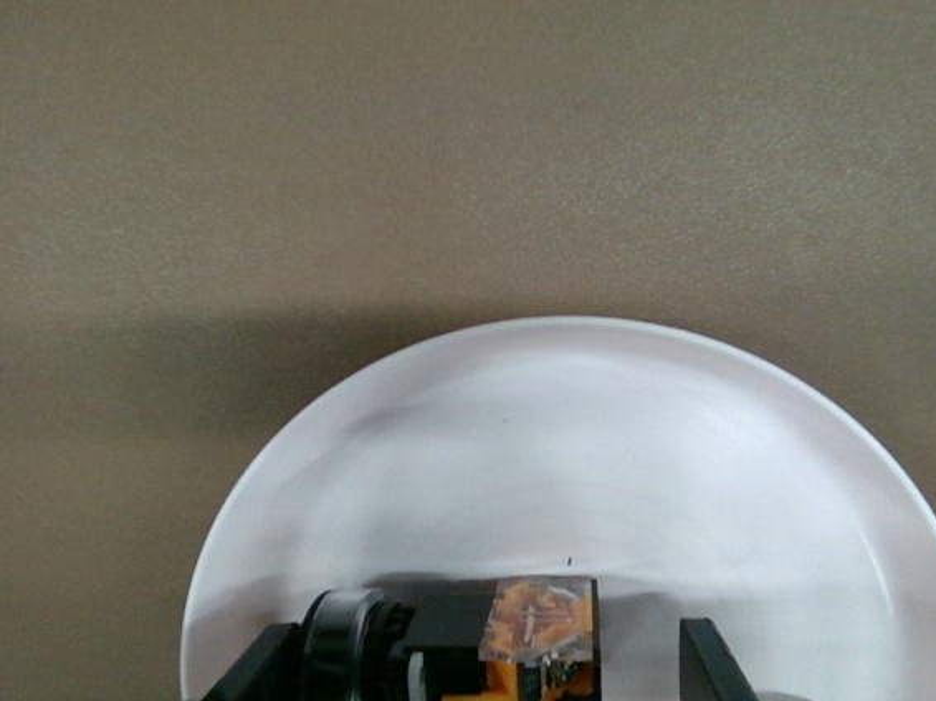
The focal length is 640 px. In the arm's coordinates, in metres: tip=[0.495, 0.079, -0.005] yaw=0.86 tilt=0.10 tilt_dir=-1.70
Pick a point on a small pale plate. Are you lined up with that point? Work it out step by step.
Small pale plate: at (662, 465)
Where the gripper would land: (490, 632)
Offset right in the image ≈ 0.043 m
Offset up in the image ≈ 0.045 m
Image right, in the arm's axes = (cos(yaw), sin(yaw)) = (cos(0.86), sin(0.86)) = (0.652, 0.758)
Image up, in the arm's axes = (-sin(yaw), cos(yaw)) = (-0.758, 0.652)
Move = offset right × image right + offset up × image up = 0.043 × (0.652, 0.758) + 0.045 × (-0.758, 0.652) = (-0.006, 0.062) m
New position = tip + move = (0.495, 0.079) + (-0.006, 0.062) = (0.489, 0.141) m
Distance to move = √((-0.006)² + 0.062²) = 0.062 m
Lined up (within 0.02 m)? 0.062 ≥ 0.02, so no
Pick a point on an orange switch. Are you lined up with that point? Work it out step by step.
Orange switch: at (491, 678)
Where the gripper would land: (490, 632)
Offset right in the image ≈ 0.005 m
Offset up in the image ≈ 0.008 m (as if seen from straight overhead; perspective puts the point's pixel below the landing spot)
Image right, in the arm's axes = (cos(yaw), sin(yaw)) = (cos(0.86), sin(0.86)) = (0.652, 0.758)
Image up, in the arm's axes = (-sin(yaw), cos(yaw)) = (-0.758, 0.652)
Move = offset right × image right + offset up × image up = 0.005 × (0.652, 0.758) + 0.008 × (-0.758, 0.652) = (-0.003, 0.009) m
New position = tip + move = (0.495, 0.079) + (-0.003, 0.009) = (0.492, 0.088) m
Distance to move = √((-0.003)² + 0.009²) = 0.009 m
Lined up (within 0.02 m)? 0.009 < 0.02, so yes
